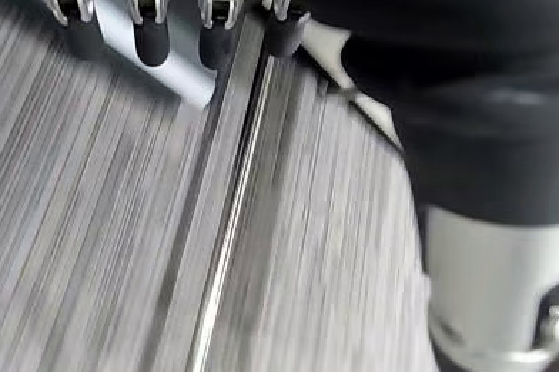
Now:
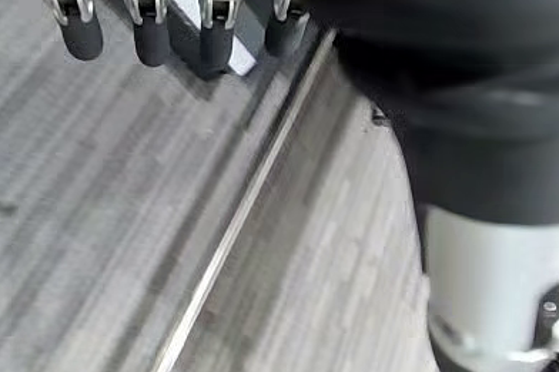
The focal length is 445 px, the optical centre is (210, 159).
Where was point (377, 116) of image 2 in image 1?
[324, 86]
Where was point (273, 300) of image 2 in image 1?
[263, 278]
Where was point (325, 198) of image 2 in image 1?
[292, 175]
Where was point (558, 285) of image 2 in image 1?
on the gripper
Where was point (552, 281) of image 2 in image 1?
on the gripper
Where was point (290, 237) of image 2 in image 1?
[268, 219]
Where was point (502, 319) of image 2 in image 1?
on the gripper
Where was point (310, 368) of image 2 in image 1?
[302, 325]
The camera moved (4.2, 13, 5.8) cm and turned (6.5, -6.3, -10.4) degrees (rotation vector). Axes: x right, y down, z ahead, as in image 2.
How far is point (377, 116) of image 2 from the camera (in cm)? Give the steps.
In image 1: (324, 86)
Lens distortion: small
Without the rotation = (324, 86) rotated by (-6.5, 6.3, 10.4) degrees = (383, 162)
Disparity in y = 162 - 116 = 46 px
Pixels from centre = 162 - 159 = 3 px
Depth = (focal length × move down - pixels from centre × move ahead) / disparity = (445 × 13 - 3 × 5.8) / 46 = (5785 - 17.4) / 46 = 5767.6 / 46 = 125.4 cm
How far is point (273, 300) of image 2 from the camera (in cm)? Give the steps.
In image 1: (263, 278)
Lens distortion: small
Without the rotation = (263, 278) rotated by (-6.5, 6.3, 10.4) degrees = (288, 349)
Disparity in y = 349 - 300 = 49 px
Pixels from centre = 349 - 159 = 190 px
Depth = (focal length × move down - pixels from centre × move ahead) / disparity = (445 × 13 - 190 × 5.8) / 49 = (5785 - 1102) / 49 = 4683 / 49 = 95.6 cm
